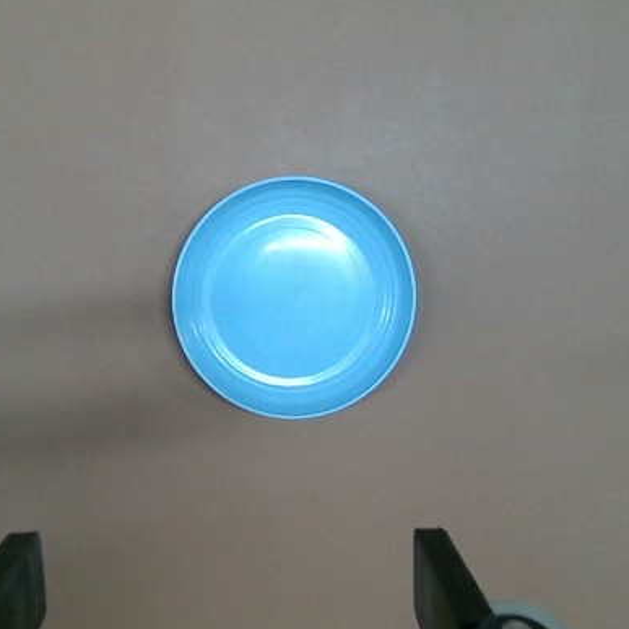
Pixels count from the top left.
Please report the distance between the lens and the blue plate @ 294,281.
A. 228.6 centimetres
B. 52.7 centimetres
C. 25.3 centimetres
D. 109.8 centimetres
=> B. 52.7 centimetres
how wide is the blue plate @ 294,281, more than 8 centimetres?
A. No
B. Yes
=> B. Yes
